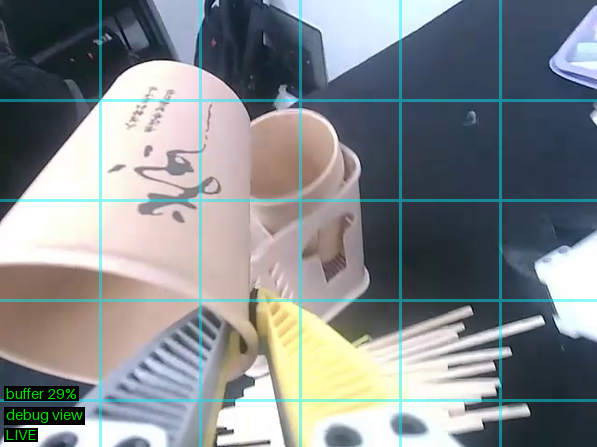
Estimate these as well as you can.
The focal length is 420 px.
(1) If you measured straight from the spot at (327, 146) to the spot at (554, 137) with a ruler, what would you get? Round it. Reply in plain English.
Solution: Estimated: 31 centimeters.
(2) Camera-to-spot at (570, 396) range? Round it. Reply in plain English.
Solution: Its depth is about 31 centimeters.
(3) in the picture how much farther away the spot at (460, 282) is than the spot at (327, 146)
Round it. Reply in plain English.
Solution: Around 10 centimeters deeper.
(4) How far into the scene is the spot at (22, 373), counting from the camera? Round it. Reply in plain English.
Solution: Somewhere near 45 centimeters.
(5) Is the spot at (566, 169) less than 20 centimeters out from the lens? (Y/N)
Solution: N
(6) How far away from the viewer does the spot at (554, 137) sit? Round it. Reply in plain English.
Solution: Roughly 46 centimeters from the viewpoint.
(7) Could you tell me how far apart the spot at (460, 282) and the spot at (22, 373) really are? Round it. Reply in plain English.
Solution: Roughly 46 centimeters.
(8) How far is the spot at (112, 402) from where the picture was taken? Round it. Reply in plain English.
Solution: Around 8 centimeters.
